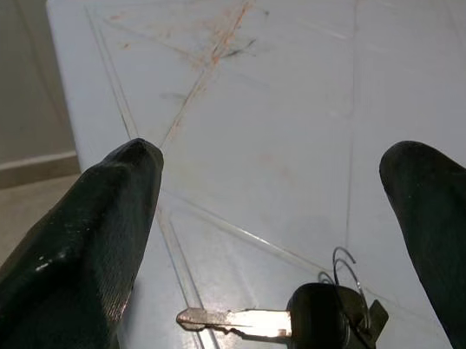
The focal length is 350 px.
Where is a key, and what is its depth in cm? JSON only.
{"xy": [325, 316], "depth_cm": 13.9}
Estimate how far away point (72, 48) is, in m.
0.248
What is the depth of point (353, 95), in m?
0.264
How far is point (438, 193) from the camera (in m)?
0.077
